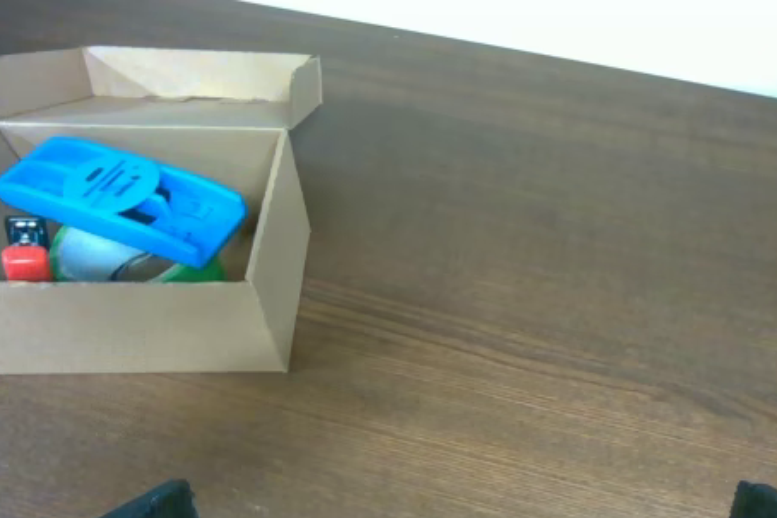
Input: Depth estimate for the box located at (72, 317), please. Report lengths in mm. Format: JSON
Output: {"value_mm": 313}
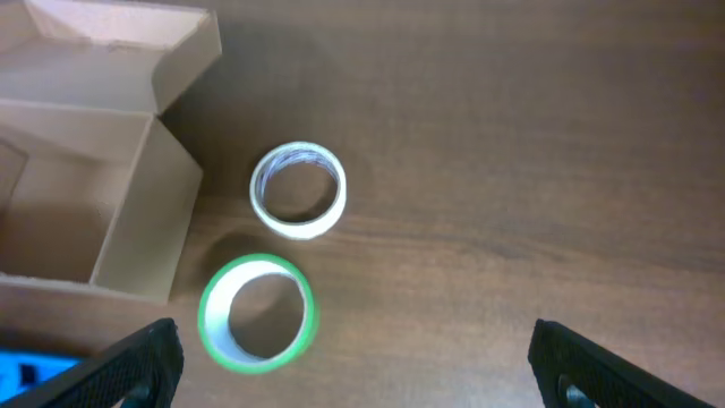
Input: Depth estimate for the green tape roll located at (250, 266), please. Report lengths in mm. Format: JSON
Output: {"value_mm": 308}
